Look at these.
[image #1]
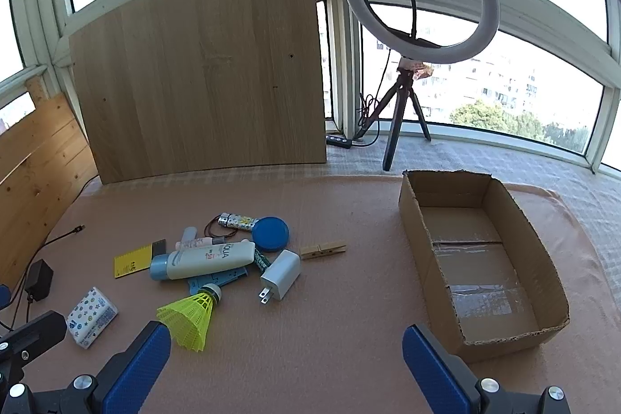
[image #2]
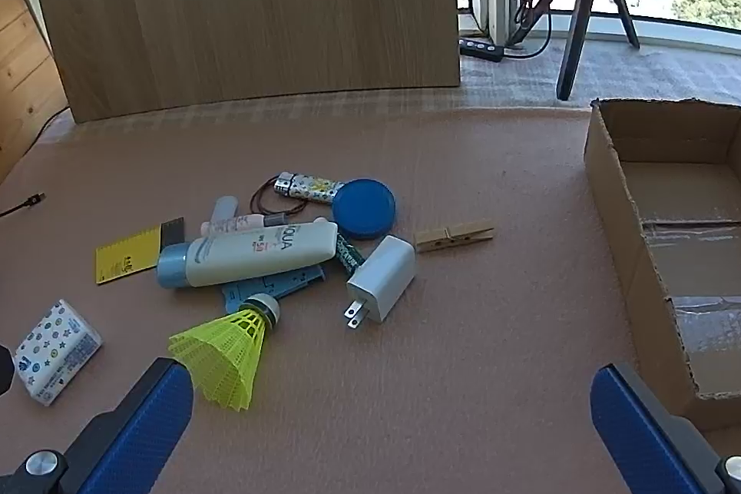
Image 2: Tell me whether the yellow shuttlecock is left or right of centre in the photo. left
